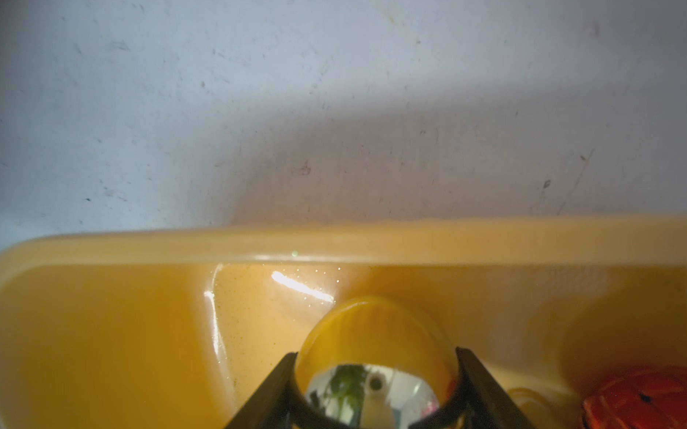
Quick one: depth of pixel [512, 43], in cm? 8.2
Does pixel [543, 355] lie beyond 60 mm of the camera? yes
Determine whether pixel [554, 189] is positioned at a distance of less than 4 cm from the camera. no
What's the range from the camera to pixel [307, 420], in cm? 6.1
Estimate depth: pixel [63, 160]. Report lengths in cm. 12.9
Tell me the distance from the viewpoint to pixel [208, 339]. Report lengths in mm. 126
